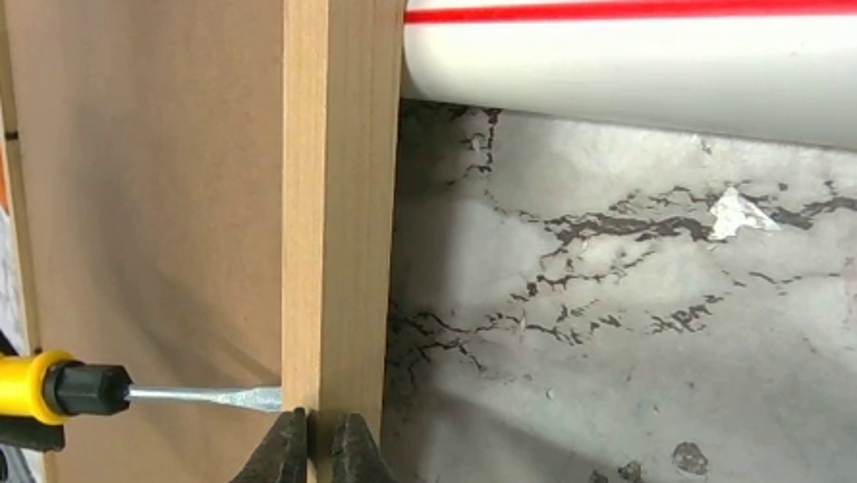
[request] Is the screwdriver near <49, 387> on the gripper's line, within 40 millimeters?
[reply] no
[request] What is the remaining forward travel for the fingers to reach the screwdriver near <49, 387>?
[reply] 30 millimeters
